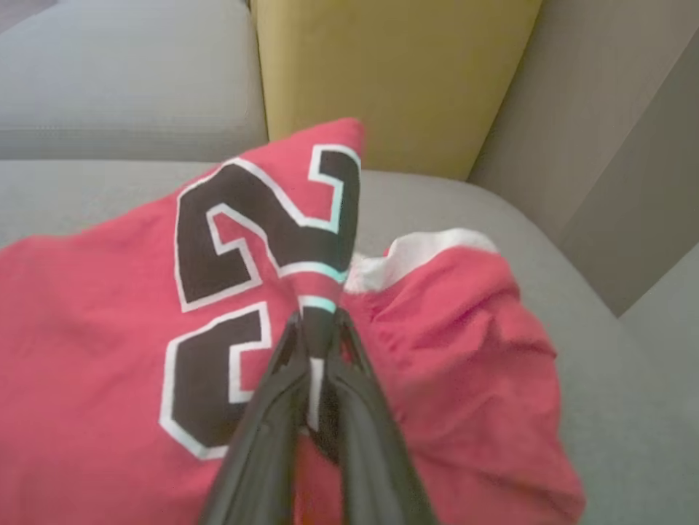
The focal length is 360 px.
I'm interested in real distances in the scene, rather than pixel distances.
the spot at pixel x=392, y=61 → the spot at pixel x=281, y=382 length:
453 millimetres
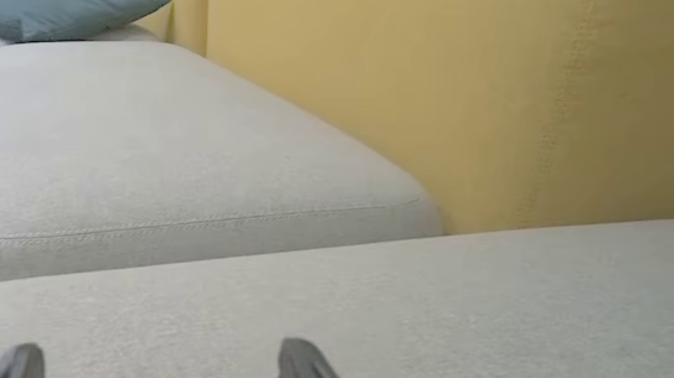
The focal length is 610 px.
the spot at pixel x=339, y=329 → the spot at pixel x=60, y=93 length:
726 millimetres
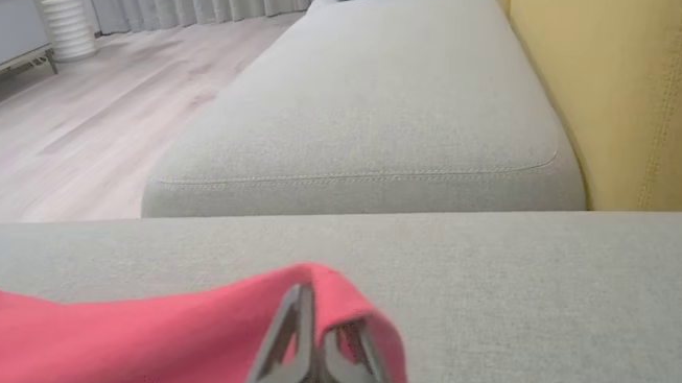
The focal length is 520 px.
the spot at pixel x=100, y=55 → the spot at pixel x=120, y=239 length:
3247 millimetres
